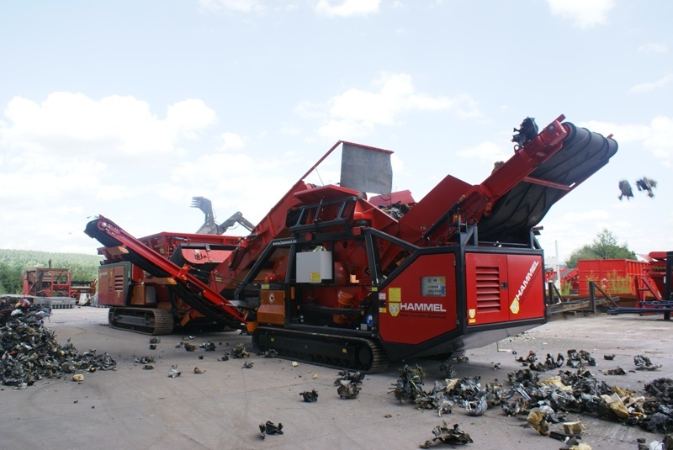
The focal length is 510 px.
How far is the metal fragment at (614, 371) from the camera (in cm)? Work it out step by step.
Edge pixels: (603, 372), (626, 372)
Actual size ≈ 41.1 cm
Size in pixels = 626 - 603 = 23 px
Depth = focal length · actual size / size in pixels = 510 · 41.1 / 23 = 911.3 cm
